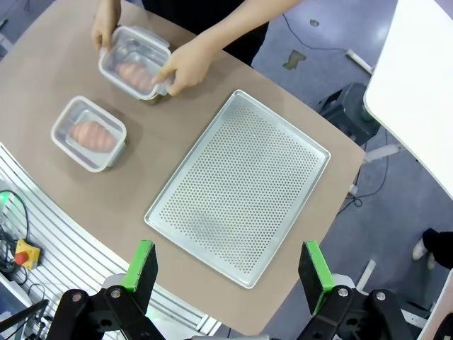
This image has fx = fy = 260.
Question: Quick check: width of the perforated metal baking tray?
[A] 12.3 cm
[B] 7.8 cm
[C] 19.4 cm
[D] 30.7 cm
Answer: D

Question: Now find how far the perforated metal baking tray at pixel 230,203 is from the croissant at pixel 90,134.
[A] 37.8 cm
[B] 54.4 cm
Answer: A

